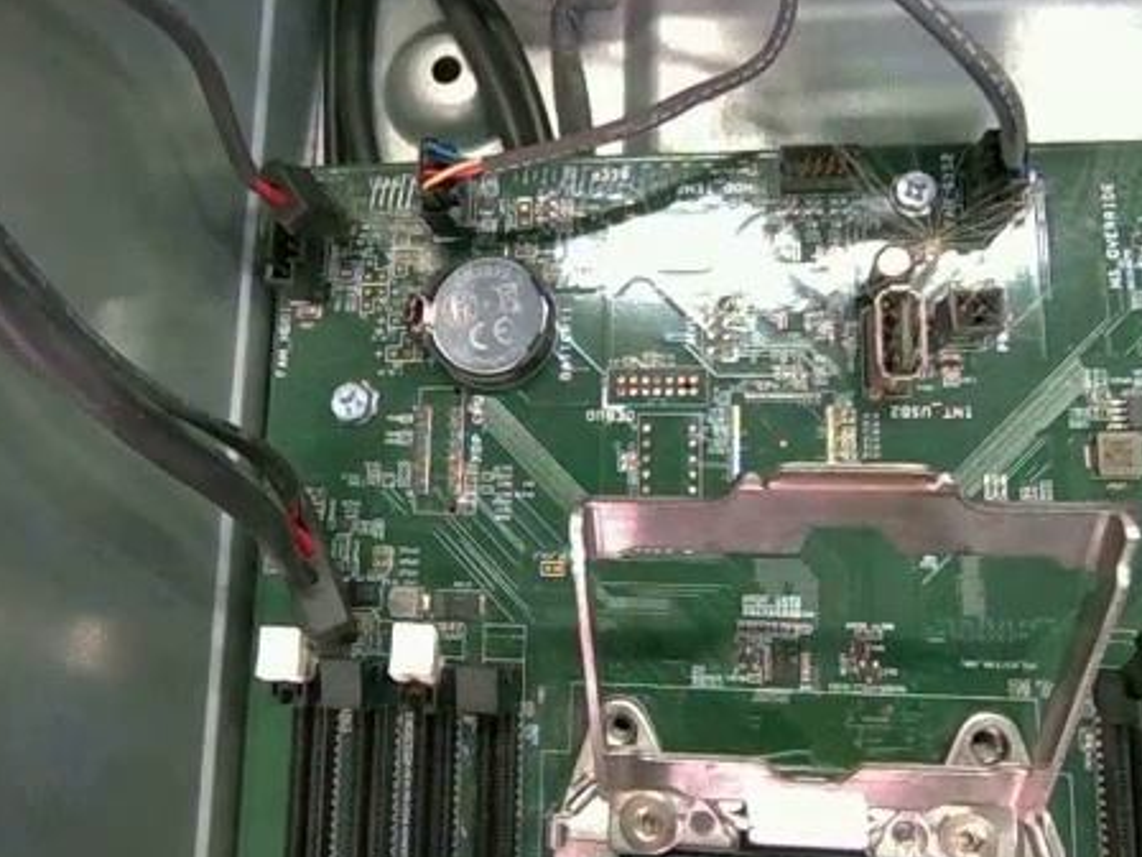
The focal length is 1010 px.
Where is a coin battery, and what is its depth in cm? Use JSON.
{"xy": [485, 312], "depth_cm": 15.4}
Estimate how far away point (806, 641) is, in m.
0.150
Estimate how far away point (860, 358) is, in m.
0.156
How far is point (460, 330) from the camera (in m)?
0.154
